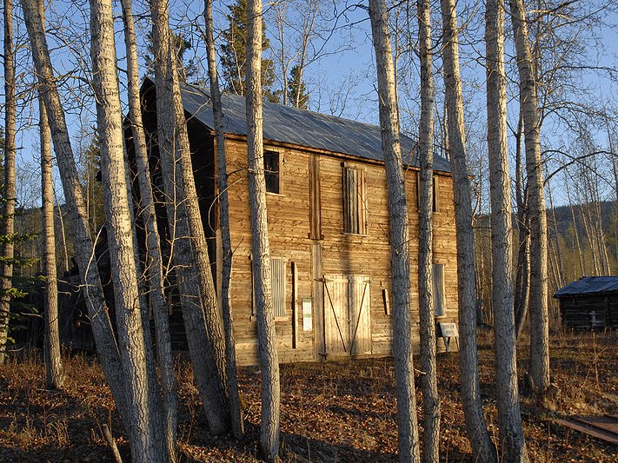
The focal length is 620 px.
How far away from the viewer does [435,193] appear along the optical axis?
71.6ft

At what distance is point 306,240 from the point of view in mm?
18098

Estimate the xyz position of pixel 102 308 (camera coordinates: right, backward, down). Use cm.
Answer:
(-252, -763, 94)

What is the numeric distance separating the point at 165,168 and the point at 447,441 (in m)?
6.53

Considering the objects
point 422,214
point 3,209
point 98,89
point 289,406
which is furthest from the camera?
point 3,209

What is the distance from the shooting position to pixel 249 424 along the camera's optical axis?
1023 centimetres

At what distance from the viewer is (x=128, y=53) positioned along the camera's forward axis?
9.51m

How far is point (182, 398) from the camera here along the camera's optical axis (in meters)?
11.7

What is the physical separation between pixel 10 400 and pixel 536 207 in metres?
10.9

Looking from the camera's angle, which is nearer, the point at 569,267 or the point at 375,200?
the point at 375,200

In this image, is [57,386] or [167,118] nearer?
[167,118]

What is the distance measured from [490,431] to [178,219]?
668cm

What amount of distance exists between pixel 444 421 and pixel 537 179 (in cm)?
529

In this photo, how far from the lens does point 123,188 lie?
6986 millimetres

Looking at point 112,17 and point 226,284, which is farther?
point 226,284

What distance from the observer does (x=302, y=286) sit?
58.9 ft

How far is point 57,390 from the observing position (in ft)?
40.3

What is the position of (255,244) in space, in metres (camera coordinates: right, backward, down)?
(-0.81, -9.52, 0.20)

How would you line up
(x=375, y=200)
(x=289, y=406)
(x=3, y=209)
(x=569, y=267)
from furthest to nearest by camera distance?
(x=569, y=267), (x=375, y=200), (x=3, y=209), (x=289, y=406)

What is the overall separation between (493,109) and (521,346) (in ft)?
45.2

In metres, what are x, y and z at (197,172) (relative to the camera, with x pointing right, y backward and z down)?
(-3.06, -17.15, -1.63)

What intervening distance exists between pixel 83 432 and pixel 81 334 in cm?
1433

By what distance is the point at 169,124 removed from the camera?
1005 cm
